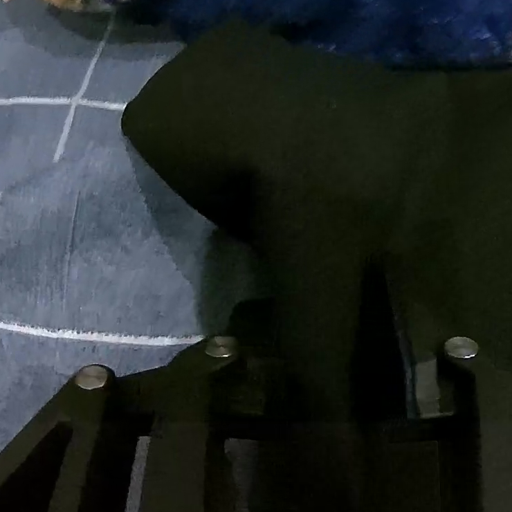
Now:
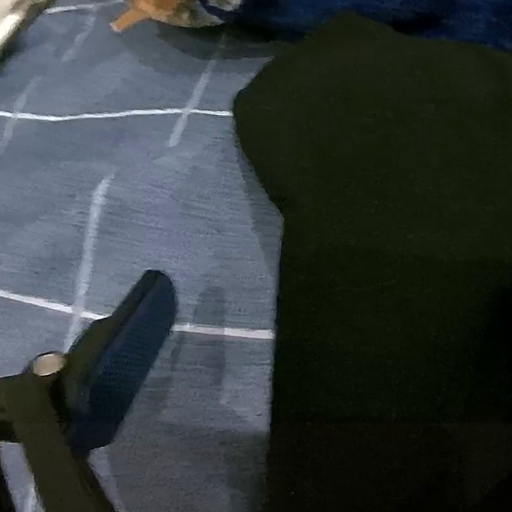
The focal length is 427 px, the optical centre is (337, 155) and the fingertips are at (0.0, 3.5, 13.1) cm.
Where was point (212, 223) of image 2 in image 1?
[102, 226]
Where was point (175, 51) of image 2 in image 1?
[63, 30]
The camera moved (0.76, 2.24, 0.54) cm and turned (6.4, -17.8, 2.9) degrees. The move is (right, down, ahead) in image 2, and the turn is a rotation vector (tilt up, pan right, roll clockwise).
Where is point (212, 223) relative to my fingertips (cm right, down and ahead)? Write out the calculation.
In image 1: (102, 226)
Lens distortion: too large to triangulate
Estimated depth ≈ 14.8 cm
Right of the camera ≈ -4.5 cm
Down from the camera ≈ 2.5 cm
Offset = (right, down, depth) - fingertips = (-4.5, 2.5, 14.8) - (0.0, 3.5, 13.1) = (-4.5, -1.0, 1.7) cm
Is that point where the fingertips would close? no
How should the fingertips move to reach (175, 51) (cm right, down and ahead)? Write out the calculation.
In image 1: (63, 30)
Lens distortion: too large to triangulate
Estimated depth ≈ 23.9 cm
Right of the camera ≈ -9.8 cm
Down from the camera ≈ -6.3 cm
Offset = (right, down, depth) - fingertips = (-9.8, -6.3, 23.9) - (0.0, 3.5, 13.1) = (-9.8, -9.8, 10.8) cm
Is that point where the fingertips would close? no
